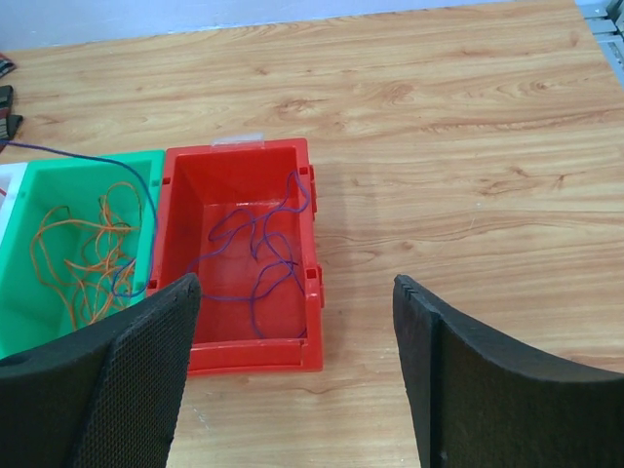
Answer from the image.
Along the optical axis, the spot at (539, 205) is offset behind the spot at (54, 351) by 31 centimeters.
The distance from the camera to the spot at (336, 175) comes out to 43 centimeters.
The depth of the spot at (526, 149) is 42 centimeters.
